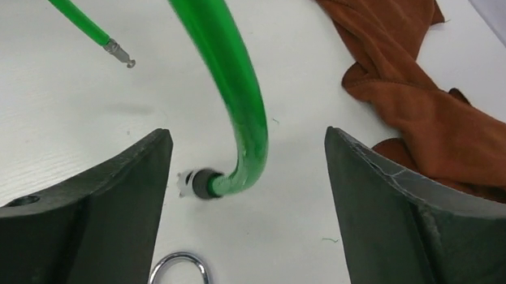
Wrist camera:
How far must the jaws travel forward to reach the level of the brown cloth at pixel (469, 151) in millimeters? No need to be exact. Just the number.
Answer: 114
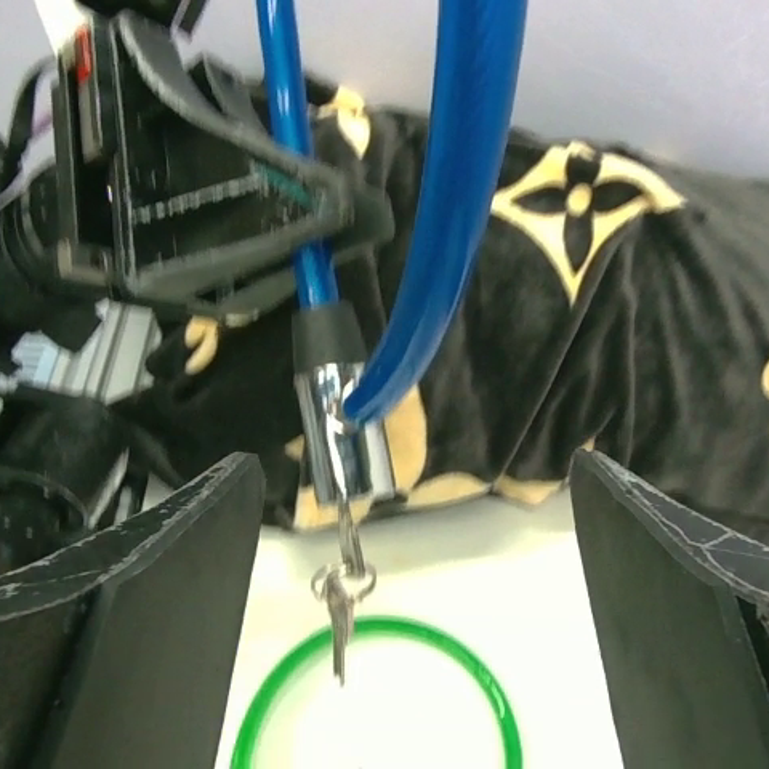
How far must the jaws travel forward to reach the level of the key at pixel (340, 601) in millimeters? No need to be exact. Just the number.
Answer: 7
